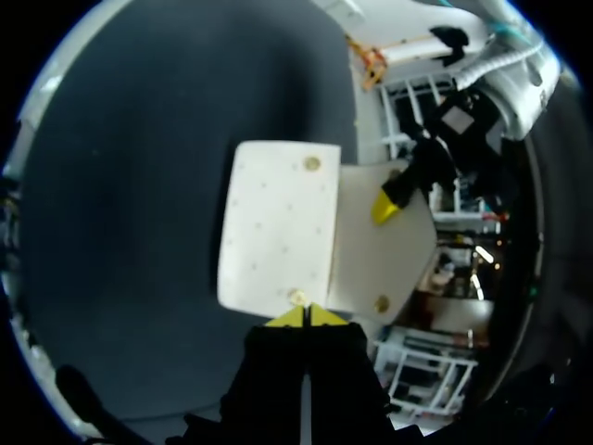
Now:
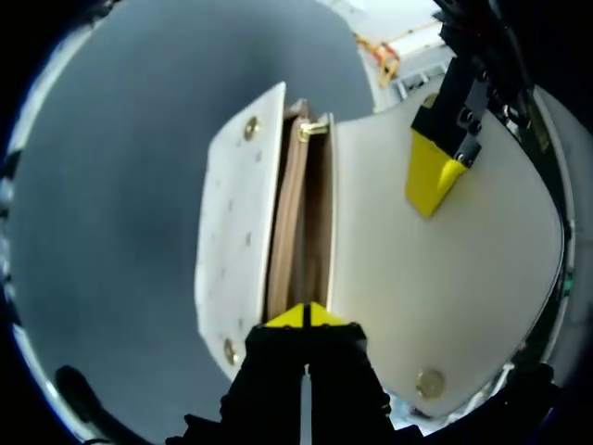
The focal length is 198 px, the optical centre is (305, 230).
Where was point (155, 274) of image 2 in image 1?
[180, 249]
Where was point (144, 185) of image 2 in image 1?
[175, 176]
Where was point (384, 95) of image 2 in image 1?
[366, 98]
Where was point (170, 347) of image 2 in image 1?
[186, 311]
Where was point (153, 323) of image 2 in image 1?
[174, 290]
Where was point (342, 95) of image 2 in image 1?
[329, 109]
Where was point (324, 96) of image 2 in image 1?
[315, 111]
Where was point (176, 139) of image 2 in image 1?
[202, 140]
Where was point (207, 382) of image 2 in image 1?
[212, 344]
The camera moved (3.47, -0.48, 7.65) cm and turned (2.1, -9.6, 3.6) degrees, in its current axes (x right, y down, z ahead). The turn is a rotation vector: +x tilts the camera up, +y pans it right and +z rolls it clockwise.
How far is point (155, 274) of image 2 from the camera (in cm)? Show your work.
In image 1: (180, 249)
Lens distortion: too large to triangulate
Depth by eye ≈ 15.0 cm
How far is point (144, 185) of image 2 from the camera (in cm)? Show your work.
In image 1: (175, 176)
Lens distortion: too large to triangulate
Depth by eye ≈ 14.5 cm
